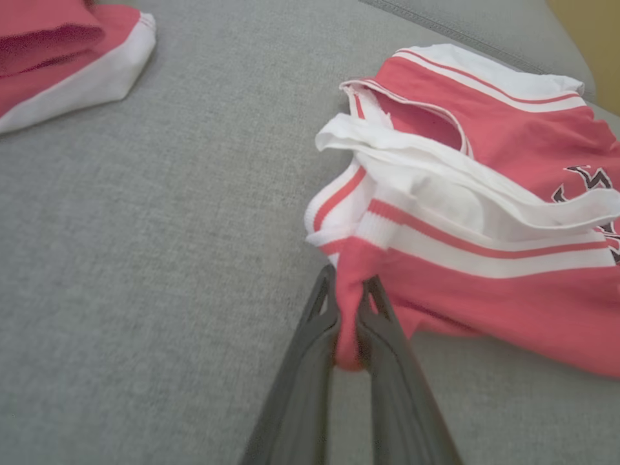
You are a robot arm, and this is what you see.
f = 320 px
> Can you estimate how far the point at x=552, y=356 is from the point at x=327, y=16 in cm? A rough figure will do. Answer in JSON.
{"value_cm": 30}
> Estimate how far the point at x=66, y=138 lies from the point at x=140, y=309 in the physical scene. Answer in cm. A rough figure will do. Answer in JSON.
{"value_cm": 9}
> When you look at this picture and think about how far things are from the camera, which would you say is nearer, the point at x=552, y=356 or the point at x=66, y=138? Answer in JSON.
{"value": "point at x=552, y=356"}
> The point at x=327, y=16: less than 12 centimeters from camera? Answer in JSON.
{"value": false}
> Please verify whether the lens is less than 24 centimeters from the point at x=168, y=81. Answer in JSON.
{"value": true}
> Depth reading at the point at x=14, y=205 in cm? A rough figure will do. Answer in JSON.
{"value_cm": 13}
